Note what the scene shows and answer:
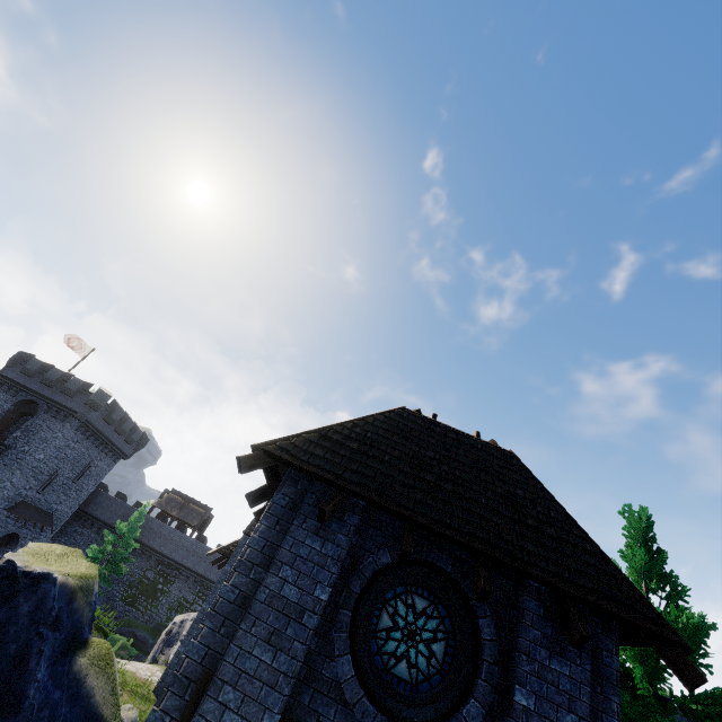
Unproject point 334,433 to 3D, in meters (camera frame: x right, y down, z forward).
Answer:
(-0.55, 1.50, 7.42)

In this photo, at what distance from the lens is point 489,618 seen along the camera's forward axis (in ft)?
18.5

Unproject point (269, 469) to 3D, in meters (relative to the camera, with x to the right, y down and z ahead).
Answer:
(-1.83, 2.16, 7.17)

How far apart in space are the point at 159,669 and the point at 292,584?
18.4 m

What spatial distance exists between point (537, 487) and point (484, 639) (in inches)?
137

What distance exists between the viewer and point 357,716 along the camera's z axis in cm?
483

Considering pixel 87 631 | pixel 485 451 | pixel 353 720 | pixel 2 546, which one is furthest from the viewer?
pixel 2 546

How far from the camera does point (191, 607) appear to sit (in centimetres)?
3784

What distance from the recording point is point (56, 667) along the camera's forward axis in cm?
475

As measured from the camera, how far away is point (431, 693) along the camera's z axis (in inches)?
204

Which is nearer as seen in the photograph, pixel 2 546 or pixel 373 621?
pixel 373 621

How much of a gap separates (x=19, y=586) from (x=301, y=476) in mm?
4189

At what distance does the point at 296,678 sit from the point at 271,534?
191cm

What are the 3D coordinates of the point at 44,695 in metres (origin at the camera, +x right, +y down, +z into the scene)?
(-3.95, 4.17, 4.50)

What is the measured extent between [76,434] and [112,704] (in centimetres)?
3803

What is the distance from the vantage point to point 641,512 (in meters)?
9.54

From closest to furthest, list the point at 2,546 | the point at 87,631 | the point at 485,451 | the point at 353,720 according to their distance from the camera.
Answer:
the point at 353,720 → the point at 87,631 → the point at 485,451 → the point at 2,546

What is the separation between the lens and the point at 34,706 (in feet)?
14.4

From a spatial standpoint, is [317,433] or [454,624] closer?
[454,624]

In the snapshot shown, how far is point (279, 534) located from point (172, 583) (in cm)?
4349

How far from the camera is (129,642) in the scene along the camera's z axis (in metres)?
30.1

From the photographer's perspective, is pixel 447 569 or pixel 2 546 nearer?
pixel 447 569

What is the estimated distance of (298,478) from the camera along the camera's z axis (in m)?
6.55
